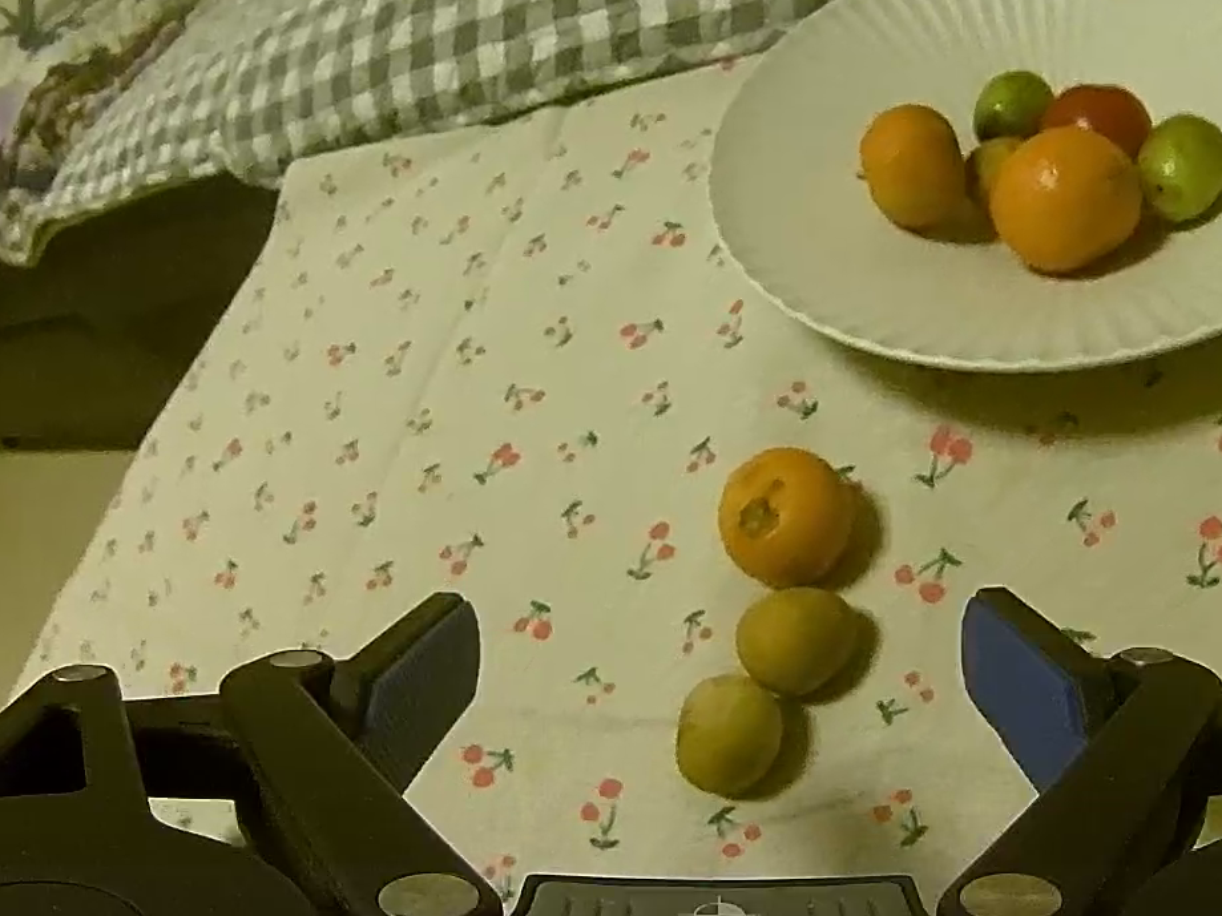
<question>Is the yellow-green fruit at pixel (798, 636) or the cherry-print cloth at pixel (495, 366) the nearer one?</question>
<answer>The yellow-green fruit</answer>
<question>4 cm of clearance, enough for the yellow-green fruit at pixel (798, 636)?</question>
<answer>Yes</answer>
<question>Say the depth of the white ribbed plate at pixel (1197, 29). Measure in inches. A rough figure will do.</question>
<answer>12 in</answer>
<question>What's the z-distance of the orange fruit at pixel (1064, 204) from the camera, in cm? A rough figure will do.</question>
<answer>25 cm</answer>
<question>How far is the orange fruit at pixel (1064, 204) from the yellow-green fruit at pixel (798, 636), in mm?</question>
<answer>132 mm</answer>
